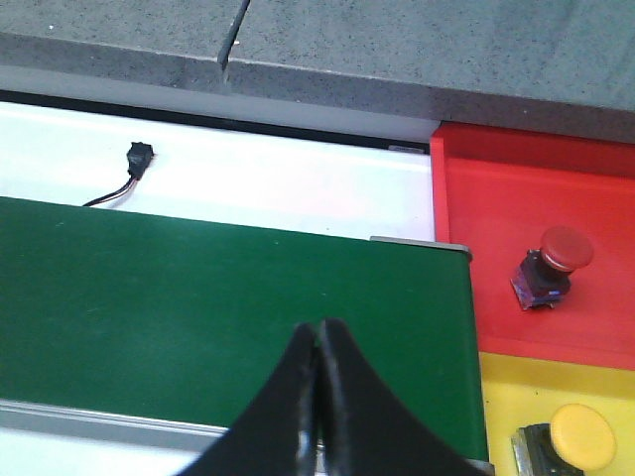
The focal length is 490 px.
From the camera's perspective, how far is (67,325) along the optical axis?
0.32m

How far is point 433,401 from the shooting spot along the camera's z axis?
306mm

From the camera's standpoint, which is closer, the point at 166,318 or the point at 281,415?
the point at 281,415

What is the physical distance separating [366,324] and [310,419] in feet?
0.87

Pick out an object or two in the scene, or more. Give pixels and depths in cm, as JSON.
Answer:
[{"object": "yellow button", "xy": [580, 436], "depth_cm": 28.7}, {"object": "red button", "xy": [556, 260], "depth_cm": 36.9}, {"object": "red tray", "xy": [516, 218], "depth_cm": 48.6}, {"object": "yellow tray", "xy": [526, 397], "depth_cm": 37.9}]

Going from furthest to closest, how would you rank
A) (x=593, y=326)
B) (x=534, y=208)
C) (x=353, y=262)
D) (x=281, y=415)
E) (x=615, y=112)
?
(x=534, y=208) → (x=615, y=112) → (x=593, y=326) → (x=353, y=262) → (x=281, y=415)

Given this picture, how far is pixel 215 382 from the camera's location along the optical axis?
0.30m

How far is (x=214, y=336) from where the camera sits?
0.32m

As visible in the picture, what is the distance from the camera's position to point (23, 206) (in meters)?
0.37

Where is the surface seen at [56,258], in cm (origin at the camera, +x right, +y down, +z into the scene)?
(-18.3, 2.3, 35.0)

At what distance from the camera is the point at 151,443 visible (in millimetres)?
343

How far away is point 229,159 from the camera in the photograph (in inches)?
20.21

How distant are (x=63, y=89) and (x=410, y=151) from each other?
38.0 cm

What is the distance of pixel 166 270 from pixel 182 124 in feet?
0.79

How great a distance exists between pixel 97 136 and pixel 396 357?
39.2 cm

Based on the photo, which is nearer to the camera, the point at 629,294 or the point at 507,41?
the point at 629,294

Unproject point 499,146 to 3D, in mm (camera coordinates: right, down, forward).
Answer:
(192, -83, 509)

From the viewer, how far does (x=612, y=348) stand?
0.40m
